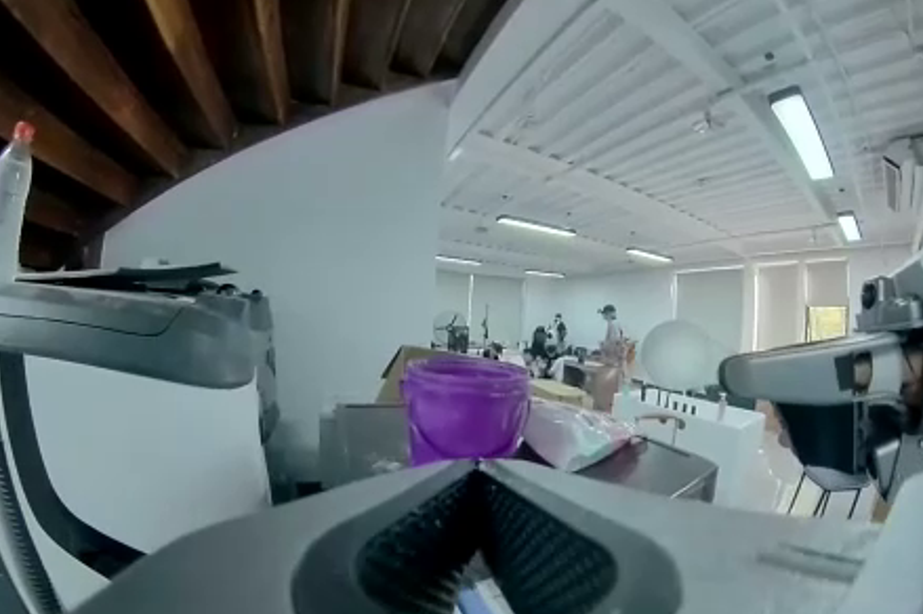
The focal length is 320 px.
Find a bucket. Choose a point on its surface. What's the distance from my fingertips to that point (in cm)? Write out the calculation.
Where the fingertips would meet: at (490, 450), depth ≈ 11.0 cm
Bucket: at (463, 406), depth ≈ 33.8 cm
Forward = object depth − fingertip depth = 33.8 − 11.0 = 22.8 cm
Right of the fingertips ≈ -1.3 cm
Down from the fingertips ≈ 5.9 cm
Straight-line distance = √(forward² + right² + down²) = √(22.8² + (-1.3)² + 5.9²) = 23.6 cm
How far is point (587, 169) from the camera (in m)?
2.853
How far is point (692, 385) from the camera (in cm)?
17.4
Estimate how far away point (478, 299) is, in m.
5.340
